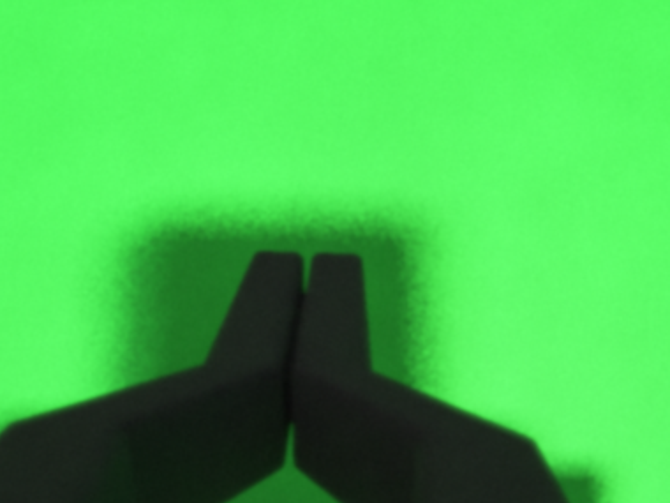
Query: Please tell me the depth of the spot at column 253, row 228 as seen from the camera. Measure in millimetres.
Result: 170
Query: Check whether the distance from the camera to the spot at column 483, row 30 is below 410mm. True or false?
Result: true
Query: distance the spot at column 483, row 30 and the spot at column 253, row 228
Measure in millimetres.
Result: 69
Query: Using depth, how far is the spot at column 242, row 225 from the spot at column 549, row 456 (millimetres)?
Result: 78
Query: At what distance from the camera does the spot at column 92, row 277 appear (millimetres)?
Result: 168
